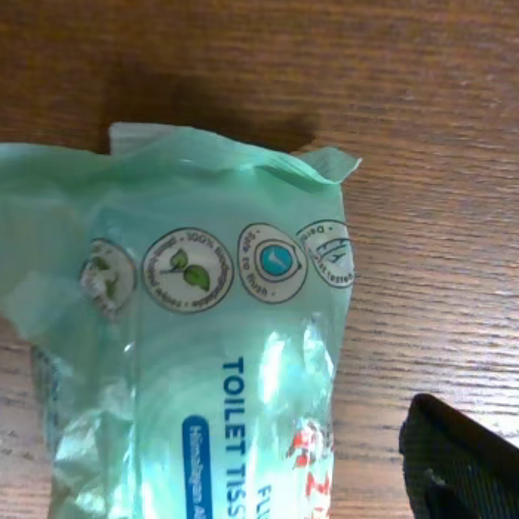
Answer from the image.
The in-plane displacement between the gripper axis and the pack at (189, 312) amounts to 0 cm left and 3 cm up.
